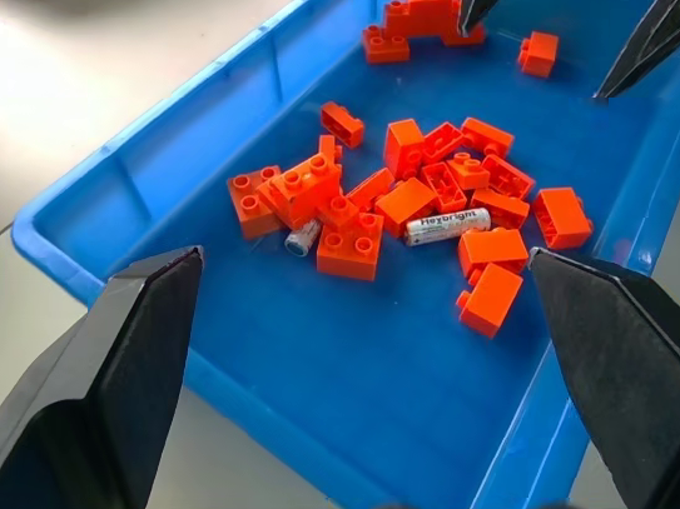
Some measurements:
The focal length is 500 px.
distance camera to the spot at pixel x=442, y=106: 312 mm
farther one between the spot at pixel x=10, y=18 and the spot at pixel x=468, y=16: the spot at pixel x=10, y=18
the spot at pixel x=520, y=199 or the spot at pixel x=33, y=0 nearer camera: the spot at pixel x=520, y=199
